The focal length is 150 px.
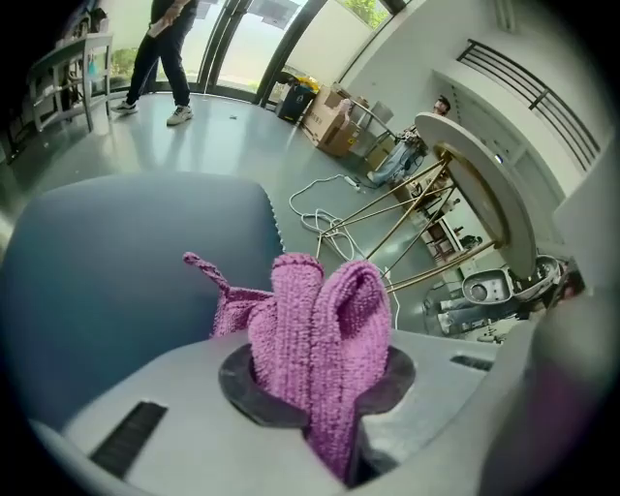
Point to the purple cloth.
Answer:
(316,329)

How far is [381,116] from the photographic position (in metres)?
1.63

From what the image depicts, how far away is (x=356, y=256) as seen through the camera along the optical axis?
3.036 ft

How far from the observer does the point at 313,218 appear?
34.80 inches

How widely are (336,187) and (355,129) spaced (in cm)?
99.3

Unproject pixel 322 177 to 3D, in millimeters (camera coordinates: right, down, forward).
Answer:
(87, -615, 1229)

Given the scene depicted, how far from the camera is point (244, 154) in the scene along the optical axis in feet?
2.85

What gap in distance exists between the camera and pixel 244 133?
1013 mm

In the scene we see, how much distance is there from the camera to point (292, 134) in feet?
4.82

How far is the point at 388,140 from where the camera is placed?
2.23m

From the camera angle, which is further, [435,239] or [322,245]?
[435,239]

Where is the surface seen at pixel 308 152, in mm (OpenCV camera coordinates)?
(-40, -1001, 1396)

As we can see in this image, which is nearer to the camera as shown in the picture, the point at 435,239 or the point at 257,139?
the point at 257,139

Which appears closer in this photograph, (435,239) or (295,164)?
(295,164)

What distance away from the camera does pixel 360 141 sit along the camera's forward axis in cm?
231.6

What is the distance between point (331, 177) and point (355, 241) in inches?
28.44

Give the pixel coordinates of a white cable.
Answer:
[316,208]

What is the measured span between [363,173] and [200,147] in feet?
6.76

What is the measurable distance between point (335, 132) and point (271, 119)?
818mm
